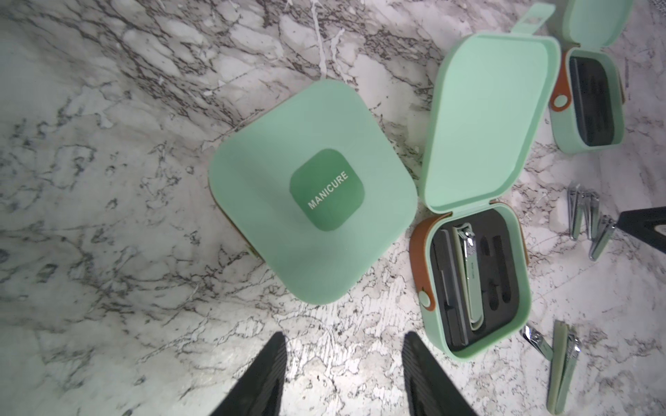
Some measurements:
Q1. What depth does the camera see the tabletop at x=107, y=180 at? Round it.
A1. 0.12 metres.

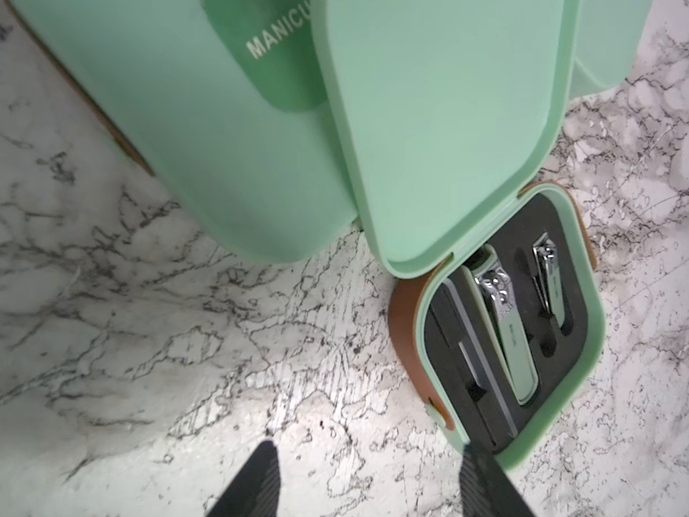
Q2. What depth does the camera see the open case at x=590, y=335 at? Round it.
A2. 0.20 metres.

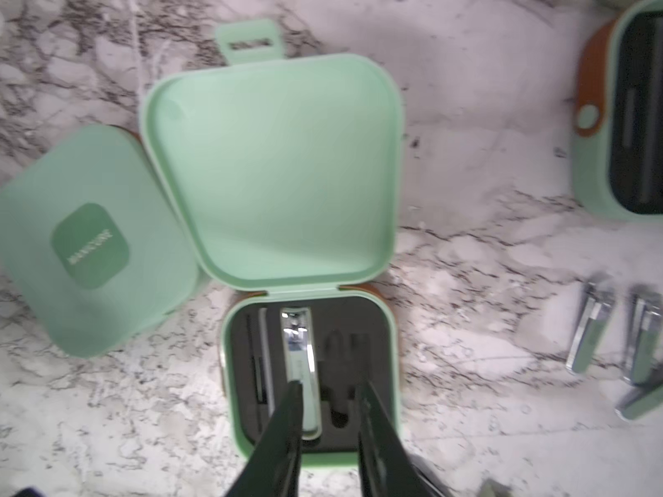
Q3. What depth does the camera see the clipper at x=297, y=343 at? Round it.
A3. 0.17 metres.

